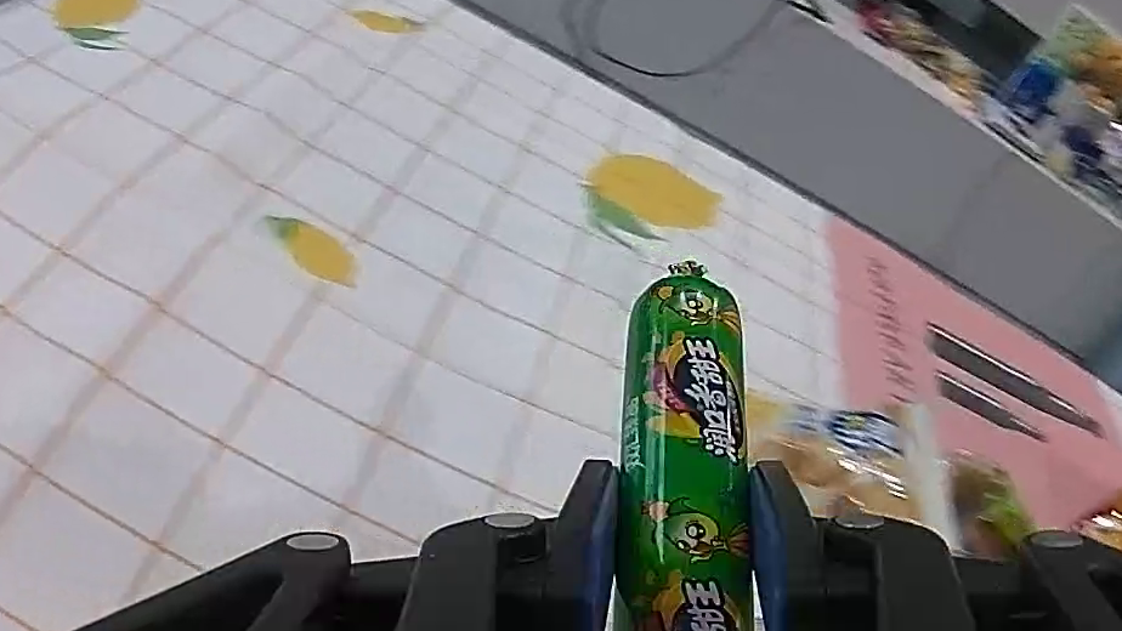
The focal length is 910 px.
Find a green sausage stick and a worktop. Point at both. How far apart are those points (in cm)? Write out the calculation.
Green sausage stick: pixel (685, 490), depth ≈ 12.4 cm
Worktop: pixel (84, 187), depth ≈ 30.8 cm
Gap in the image plane ≈ 25.5 cm
Depth gap = 30.8 - 12.4 = 18.4 cm
Straight-line distance = sqrt(gap in the image plane^2 + depth gap^2) = sqrt(25.5^2 + 18.4^2) = 31.4 cm
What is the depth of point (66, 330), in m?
0.260
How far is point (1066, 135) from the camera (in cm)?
170.6
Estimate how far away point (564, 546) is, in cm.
10.5
